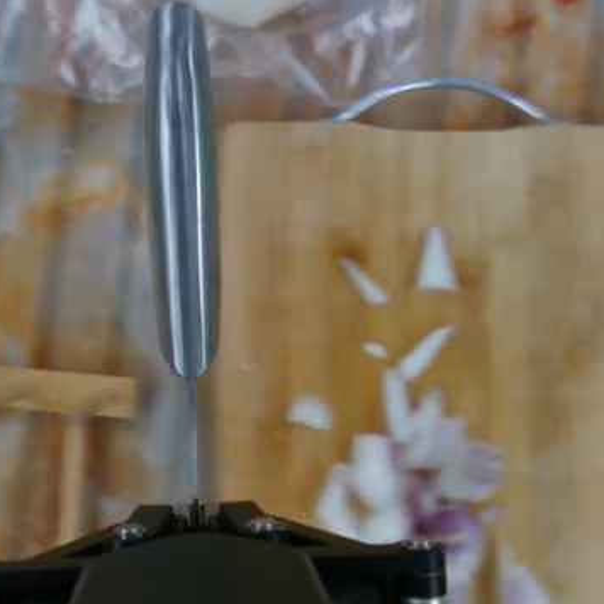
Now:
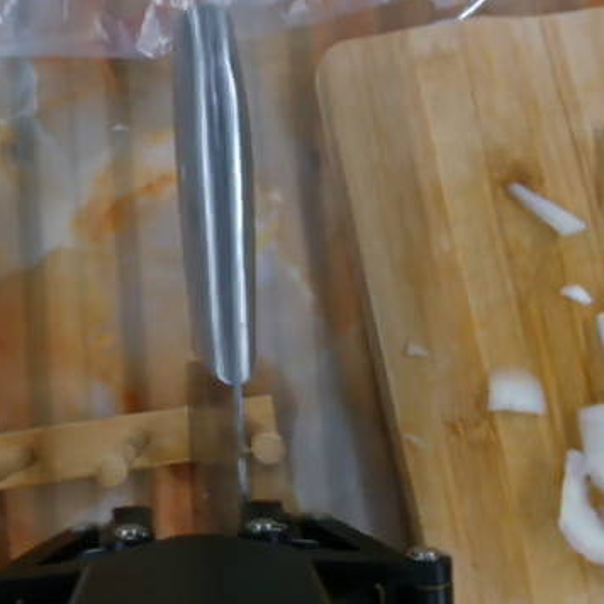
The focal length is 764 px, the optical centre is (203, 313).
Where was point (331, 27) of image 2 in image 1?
[245, 104]
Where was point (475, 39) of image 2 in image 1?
[343, 140]
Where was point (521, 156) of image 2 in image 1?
[358, 238]
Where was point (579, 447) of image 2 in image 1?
[348, 462]
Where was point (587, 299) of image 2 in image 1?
[381, 355]
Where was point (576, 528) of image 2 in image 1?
[331, 520]
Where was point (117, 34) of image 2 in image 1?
[83, 81]
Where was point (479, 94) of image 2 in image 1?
[338, 182]
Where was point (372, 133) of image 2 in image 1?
[250, 196]
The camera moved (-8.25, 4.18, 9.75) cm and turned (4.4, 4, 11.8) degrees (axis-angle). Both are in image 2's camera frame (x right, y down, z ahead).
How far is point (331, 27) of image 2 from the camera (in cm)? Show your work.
Same point in image 1: (245, 104)
Lens distortion: small
Without the rotation = (245, 104) rotated by (-4.4, -4, -11.8) degrees = (155, 167)
Disparity in x = 155 - 331 = -176 px
Pixels from centre = 155 - 203 = -48 px
Depth = (focal length * move right - pixels from centre * move ahead) / disparity = (764 * (-8.25) - (-48) * 9.75) / (-176) = (-6303 - (-468)) / (-176) = -5835 / (-176) = 33.2 cm
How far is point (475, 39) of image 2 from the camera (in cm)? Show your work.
Same point in image 1: (343, 140)
Lens distortion: small
Without the rotation = (343, 140) rotated by (-4.4, -4, -11.8) degrees = (256, 183)
Disparity in x = 256 - 475 = -219 px
Pixels from centre = 256 - 203 = 53 px
Depth = (focal length * move right - pixels from centre * move ahead) / disparity = (764 * (-8.25) - 53 * 9.75) / (-219) = (-6303 - 516.75) / (-219) = -6819.75 / (-219) = 31.1 cm
